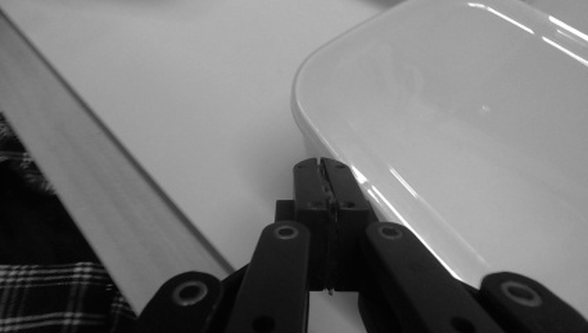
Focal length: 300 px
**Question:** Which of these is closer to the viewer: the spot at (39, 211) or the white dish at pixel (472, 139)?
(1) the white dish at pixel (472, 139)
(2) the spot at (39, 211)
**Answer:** (1)

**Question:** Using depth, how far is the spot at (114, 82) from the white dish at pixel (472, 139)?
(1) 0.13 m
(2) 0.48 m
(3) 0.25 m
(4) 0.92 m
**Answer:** (3)

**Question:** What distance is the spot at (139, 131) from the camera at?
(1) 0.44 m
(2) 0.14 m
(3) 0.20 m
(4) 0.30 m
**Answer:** (3)

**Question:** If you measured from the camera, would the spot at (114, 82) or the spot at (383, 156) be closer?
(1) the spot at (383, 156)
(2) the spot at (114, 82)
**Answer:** (1)

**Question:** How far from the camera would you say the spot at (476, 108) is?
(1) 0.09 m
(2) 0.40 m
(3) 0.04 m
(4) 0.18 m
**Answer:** (4)

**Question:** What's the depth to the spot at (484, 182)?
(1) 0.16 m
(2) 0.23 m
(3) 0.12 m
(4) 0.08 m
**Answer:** (1)

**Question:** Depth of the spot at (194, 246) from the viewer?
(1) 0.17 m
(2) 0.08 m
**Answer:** (1)

